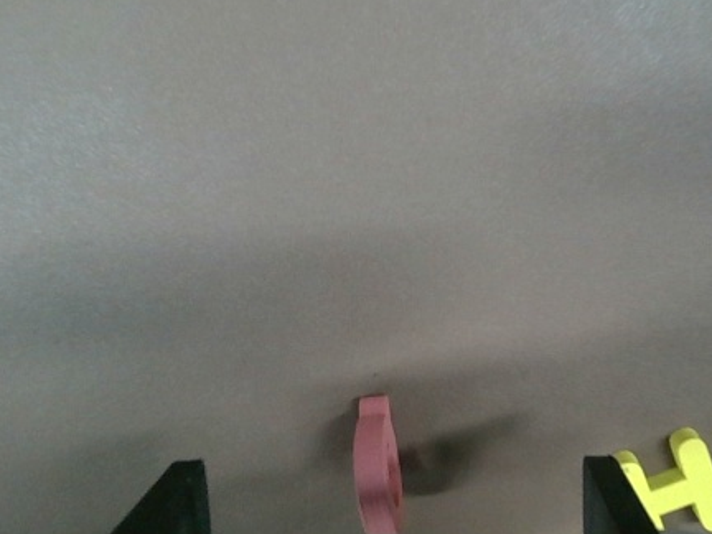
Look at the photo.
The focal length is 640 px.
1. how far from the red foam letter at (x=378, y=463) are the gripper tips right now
6mm from the fingertips.
